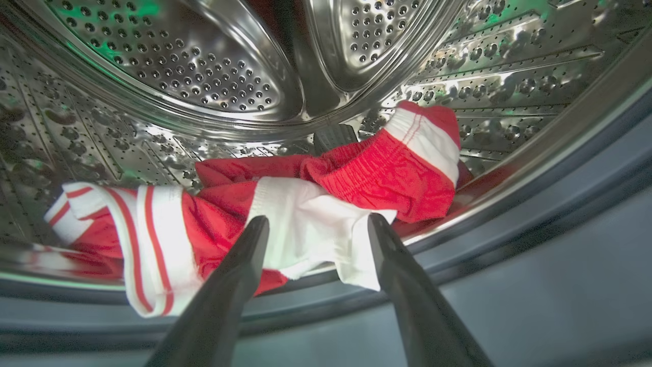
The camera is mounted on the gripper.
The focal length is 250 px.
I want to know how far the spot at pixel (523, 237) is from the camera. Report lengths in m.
I'd say 0.120 m.

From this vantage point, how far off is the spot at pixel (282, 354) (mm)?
The depth is 159 mm.

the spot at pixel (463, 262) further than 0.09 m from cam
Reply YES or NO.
YES.

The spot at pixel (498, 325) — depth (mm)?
I'd estimate 120 mm.

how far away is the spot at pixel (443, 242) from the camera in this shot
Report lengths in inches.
Its depth is about 6.0 in.

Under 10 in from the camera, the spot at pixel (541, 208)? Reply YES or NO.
YES.

